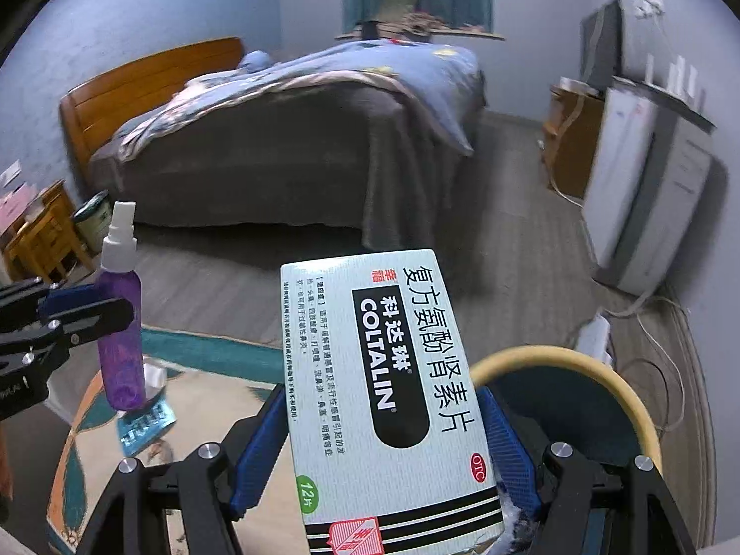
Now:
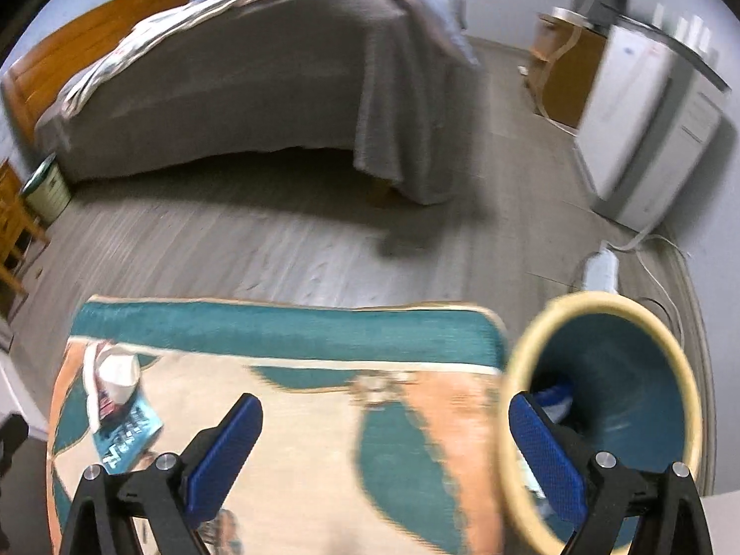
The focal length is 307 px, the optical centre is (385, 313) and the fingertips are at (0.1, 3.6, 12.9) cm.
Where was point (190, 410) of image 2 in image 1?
[200, 413]
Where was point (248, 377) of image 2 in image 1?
[247, 394]
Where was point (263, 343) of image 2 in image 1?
[267, 372]
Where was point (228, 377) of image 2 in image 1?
[234, 393]
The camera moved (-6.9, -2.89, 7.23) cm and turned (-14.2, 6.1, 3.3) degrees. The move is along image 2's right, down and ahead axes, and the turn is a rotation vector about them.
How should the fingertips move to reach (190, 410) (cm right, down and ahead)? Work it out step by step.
Match in image 1: (200, 413)
Lens distortion: too large to triangulate
Depth ≈ 21.9 cm
Right of the camera ≈ -17.1 cm
Down from the camera ≈ 8.5 cm
From the fingertips = (right, down, depth) − fingertips = (-17.1, 8.5, 21.9) − (0.1, 3.6, 12.9) = (-17.2, 4.9, 9.0) cm
Between the fingers? no
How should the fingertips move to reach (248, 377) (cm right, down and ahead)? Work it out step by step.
Match in image 1: (247, 394)
Lens distortion: too large to triangulate
Depth ≈ 23.1 cm
Right of the camera ≈ -11.3 cm
Down from the camera ≈ 5.3 cm
From the fingertips = (right, down, depth) − fingertips = (-11.3, 5.3, 23.1) − (0.1, 3.6, 12.9) = (-11.4, 1.7, 10.2) cm
Between the fingers? no
